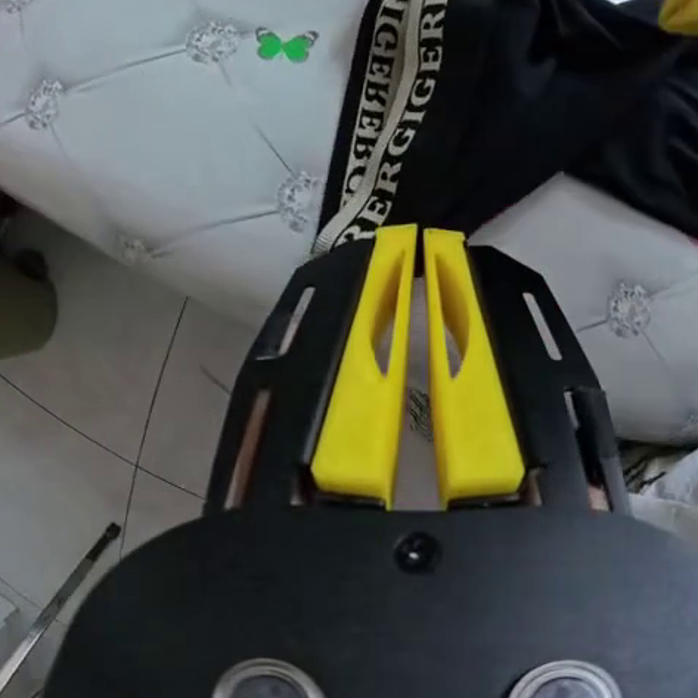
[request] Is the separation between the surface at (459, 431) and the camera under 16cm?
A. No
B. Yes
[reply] B. Yes
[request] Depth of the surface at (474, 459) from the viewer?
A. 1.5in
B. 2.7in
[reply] B. 2.7in
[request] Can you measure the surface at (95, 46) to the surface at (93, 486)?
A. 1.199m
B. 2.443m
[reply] A. 1.199m
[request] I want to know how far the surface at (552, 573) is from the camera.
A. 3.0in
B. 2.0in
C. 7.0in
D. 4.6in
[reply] B. 2.0in
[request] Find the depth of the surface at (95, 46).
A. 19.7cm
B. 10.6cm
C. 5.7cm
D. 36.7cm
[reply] A. 19.7cm
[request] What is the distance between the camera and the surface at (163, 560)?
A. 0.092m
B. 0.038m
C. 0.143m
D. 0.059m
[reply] D. 0.059m
